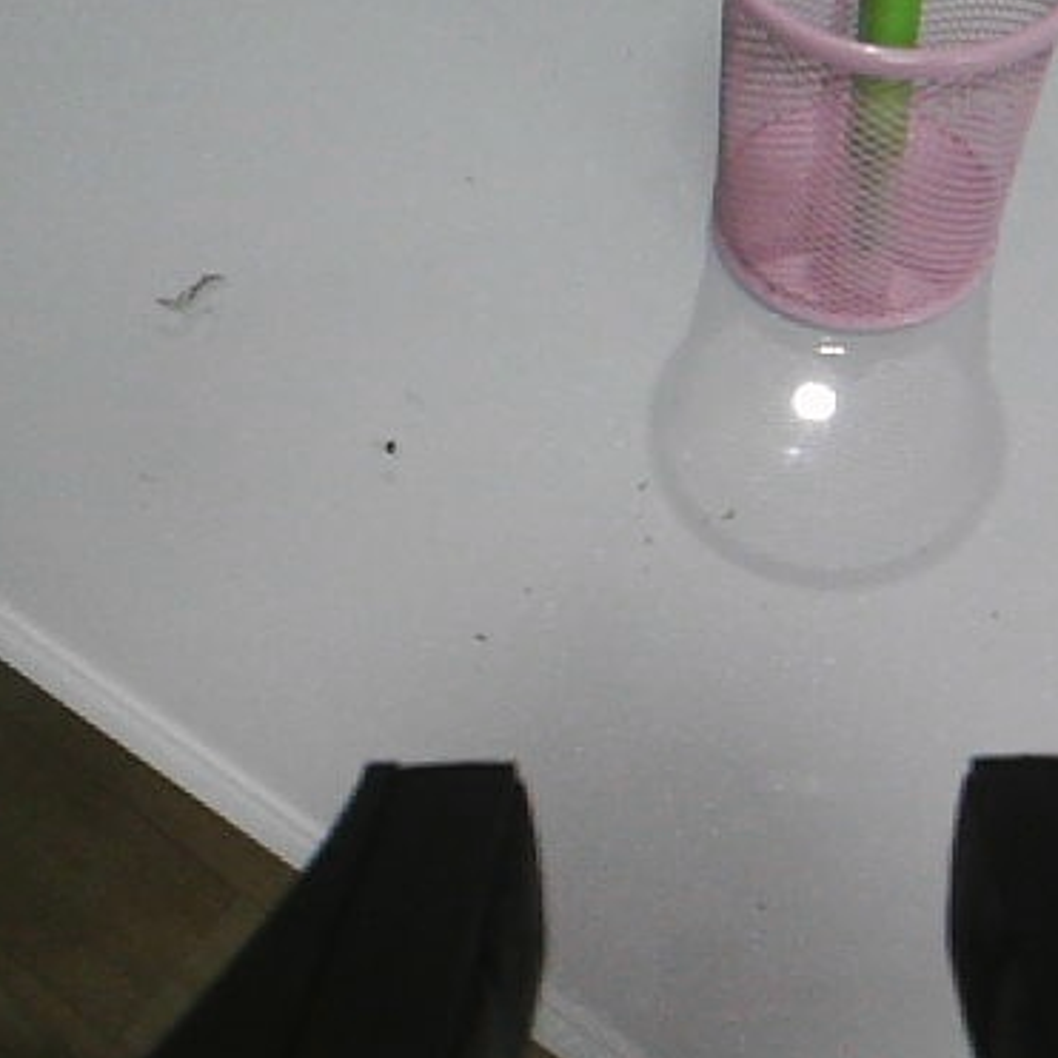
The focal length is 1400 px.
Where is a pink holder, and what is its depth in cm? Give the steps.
Pixel: (865, 163)
Endpoints: (722, 82), (1042, 82)
Span in pixels = 1042 - 722 = 320 px
Physical span ~ 7.3 cm
Depth = focal length * physical span / span in pixels = 1400 * 7.3 / 320 = 31.9 cm
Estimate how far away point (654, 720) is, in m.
0.323
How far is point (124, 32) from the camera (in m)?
0.425
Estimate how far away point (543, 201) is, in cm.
39.9
